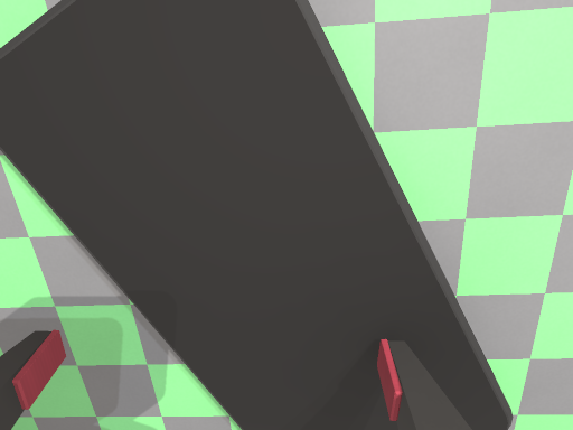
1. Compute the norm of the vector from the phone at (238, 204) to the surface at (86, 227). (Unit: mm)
36 millimeters
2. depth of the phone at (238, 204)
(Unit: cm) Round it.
9 centimeters
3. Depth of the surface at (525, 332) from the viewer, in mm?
108 millimeters
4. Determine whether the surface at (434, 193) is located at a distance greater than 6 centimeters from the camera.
Yes
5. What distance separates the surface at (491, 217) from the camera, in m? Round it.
0.10 meters
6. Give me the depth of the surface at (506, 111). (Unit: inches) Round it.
3 inches
